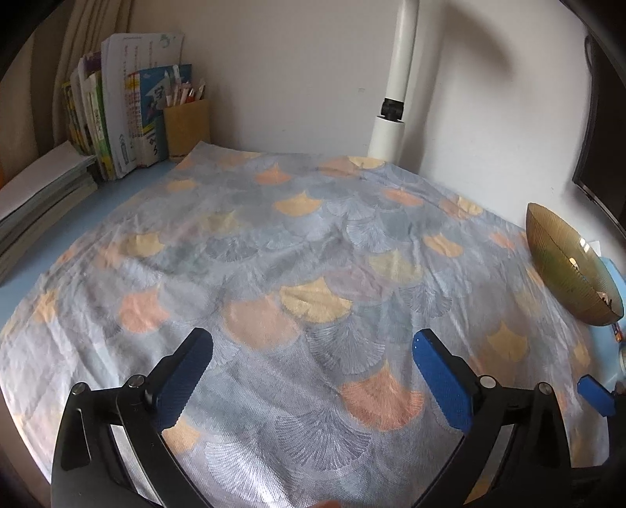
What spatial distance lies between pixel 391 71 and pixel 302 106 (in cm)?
18.5

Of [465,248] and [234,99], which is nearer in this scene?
[465,248]

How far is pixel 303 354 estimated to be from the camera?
0.150 meters

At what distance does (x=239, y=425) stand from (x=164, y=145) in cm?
51.1

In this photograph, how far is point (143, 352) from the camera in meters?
0.129

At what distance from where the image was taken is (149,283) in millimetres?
175

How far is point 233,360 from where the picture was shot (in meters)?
0.140

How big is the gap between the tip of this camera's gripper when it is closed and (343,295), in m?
0.067

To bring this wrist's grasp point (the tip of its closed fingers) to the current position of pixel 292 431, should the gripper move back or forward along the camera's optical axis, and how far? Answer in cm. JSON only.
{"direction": "back", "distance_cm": 2.0}

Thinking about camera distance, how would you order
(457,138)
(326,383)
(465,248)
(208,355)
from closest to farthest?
(208,355), (326,383), (465,248), (457,138)

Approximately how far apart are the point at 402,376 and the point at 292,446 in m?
0.085

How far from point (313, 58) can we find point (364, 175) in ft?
0.792

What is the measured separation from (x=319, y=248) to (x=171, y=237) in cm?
15.7

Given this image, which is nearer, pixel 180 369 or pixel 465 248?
pixel 180 369

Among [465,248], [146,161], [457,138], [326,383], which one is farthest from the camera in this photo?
[146,161]

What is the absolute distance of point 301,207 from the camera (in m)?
0.280

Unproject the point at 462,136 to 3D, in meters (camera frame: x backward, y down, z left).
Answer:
(-0.315, -0.216, -0.266)

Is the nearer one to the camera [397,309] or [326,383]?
[326,383]

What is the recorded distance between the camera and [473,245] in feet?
0.885

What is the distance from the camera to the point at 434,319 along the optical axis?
0.180 meters

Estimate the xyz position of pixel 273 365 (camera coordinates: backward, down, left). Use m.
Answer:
(-0.142, 0.067, 0.023)

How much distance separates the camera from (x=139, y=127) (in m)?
0.320

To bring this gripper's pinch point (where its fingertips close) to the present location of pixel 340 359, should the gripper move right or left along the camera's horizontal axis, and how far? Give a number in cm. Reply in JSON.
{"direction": "right", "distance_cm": 2.1}

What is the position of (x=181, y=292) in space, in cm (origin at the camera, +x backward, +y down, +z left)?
(-17.3, 2.5, 10.4)

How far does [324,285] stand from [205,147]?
0.369m

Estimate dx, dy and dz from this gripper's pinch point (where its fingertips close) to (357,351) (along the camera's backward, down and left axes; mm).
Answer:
(-24, 27, -33)

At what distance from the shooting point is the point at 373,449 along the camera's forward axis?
0.339 ft
